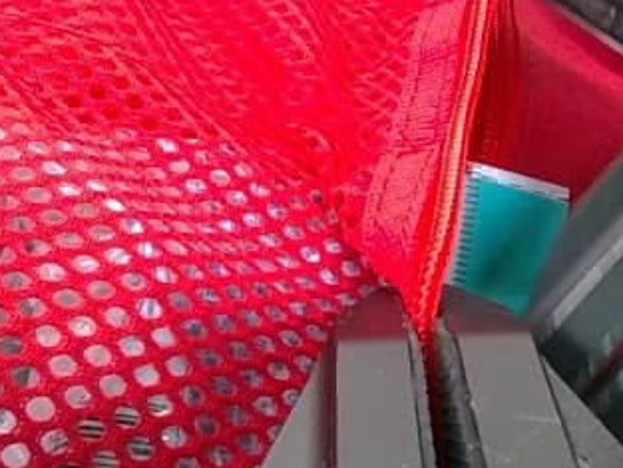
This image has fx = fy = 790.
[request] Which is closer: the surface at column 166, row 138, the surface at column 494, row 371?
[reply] The surface at column 494, row 371.
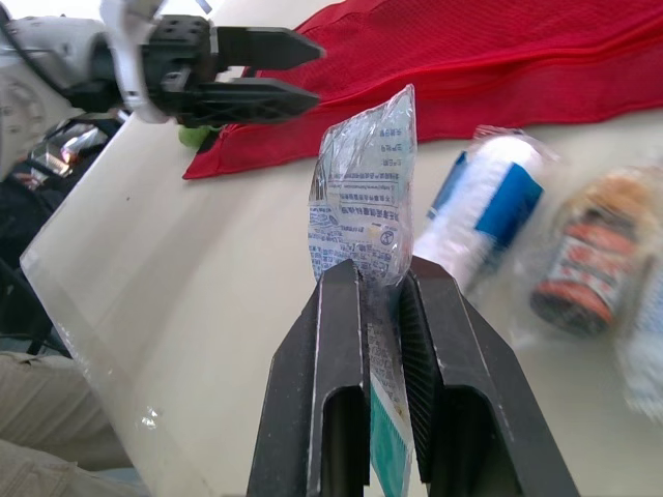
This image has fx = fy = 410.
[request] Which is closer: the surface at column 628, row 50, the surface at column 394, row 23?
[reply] The surface at column 628, row 50.
